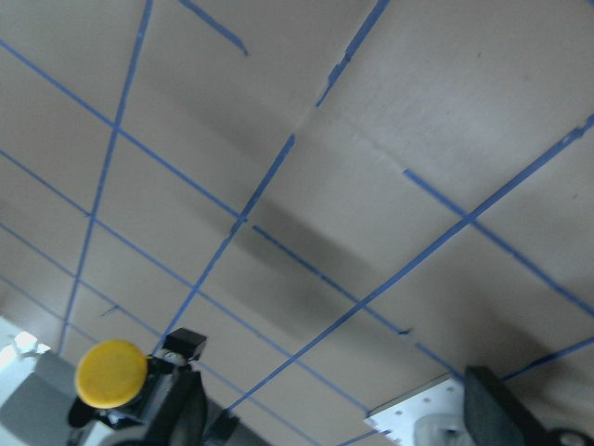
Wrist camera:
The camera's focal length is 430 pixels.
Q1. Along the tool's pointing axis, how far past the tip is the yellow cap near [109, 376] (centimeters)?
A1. Around 18.4 centimeters.

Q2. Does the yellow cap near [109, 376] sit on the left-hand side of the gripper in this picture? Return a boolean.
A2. True

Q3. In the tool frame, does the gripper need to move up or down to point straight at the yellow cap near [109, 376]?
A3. Down.

